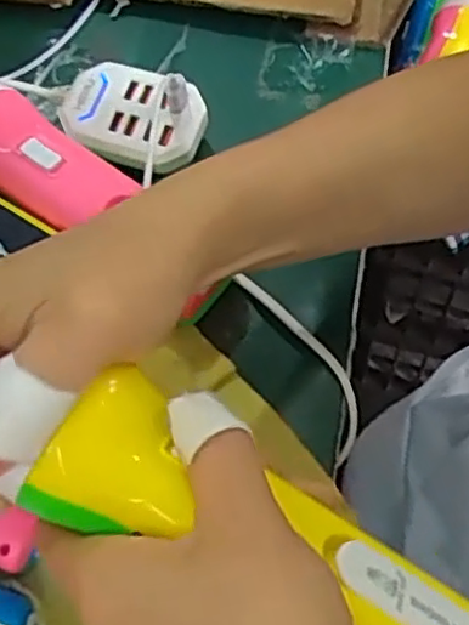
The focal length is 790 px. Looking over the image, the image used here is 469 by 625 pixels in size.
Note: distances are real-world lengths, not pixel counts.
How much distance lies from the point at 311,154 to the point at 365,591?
15.1cm

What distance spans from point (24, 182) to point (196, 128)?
0.300 feet

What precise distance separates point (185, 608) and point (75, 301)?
0.08 m

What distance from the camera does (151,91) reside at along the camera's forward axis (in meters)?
0.41

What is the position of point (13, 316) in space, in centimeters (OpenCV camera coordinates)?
(-6.2, 0.1, 22.7)

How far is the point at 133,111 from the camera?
41.1cm

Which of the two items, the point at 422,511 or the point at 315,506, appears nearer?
the point at 315,506

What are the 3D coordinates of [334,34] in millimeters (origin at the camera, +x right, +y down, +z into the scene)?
(61, -169, 467)

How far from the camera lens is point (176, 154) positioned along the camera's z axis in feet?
1.33

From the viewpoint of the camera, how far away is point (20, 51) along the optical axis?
0.47m

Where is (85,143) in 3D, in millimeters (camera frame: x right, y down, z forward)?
(-77, -87, 404)

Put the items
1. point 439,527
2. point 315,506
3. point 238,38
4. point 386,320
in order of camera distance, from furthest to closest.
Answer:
point 386,320 → point 238,38 → point 439,527 → point 315,506

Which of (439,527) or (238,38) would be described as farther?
(238,38)

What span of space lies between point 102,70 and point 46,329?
244mm

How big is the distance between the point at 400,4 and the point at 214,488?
34.2 centimetres

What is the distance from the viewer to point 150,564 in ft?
0.69

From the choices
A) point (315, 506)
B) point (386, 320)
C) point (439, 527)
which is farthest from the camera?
point (386, 320)

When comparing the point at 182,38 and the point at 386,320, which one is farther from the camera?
the point at 386,320

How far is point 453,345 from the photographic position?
759mm

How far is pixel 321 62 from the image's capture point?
0.46 metres

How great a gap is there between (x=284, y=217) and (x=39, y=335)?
109 millimetres

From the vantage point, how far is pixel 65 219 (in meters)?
0.38

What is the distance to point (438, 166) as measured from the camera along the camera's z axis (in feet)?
1.01
